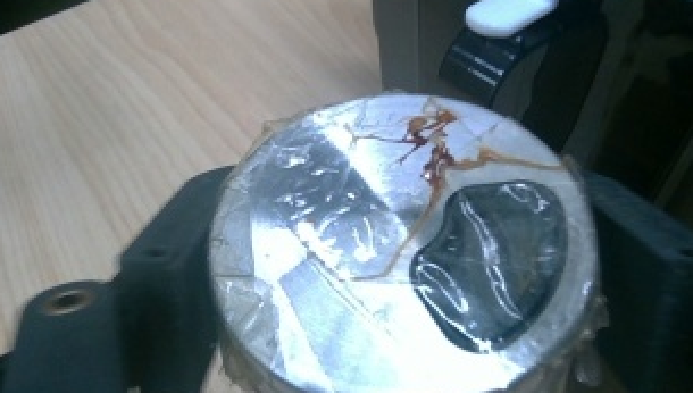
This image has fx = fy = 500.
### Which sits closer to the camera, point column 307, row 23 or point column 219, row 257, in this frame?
Point column 219, row 257

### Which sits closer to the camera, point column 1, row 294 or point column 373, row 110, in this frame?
Point column 373, row 110

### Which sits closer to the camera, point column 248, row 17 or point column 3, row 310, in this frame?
Point column 3, row 310

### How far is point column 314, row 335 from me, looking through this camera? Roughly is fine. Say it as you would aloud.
Sixty-six millimetres

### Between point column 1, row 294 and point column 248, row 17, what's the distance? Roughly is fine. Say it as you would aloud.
Two hundred thirty-one millimetres

